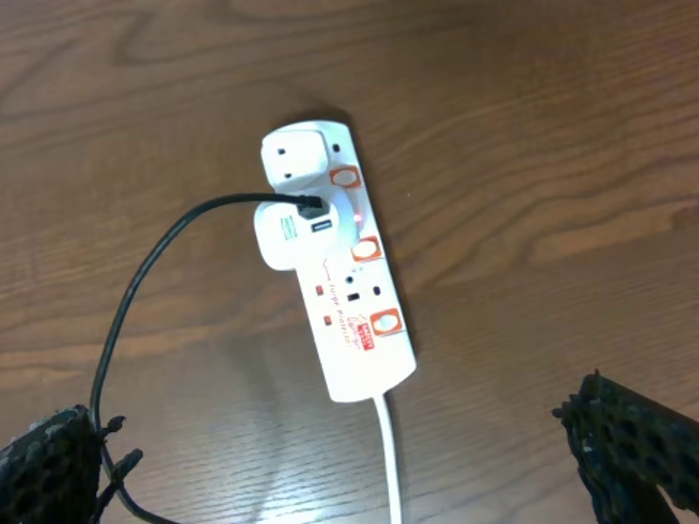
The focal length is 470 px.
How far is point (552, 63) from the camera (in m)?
0.359
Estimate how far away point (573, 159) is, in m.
0.352
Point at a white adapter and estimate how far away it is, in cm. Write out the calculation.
Position in the image: (326, 245)
Endpoints: (287, 127), (366, 400)
Span in the image = sqrt((366 - 287)**2 + (400 - 127)**2) = 284 px
Physical span ~ 20.6 cm
Depth = focal length * physical span / span in the image = 470 * 20.6 / 284 = 34.1 cm
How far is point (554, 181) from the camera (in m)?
0.353
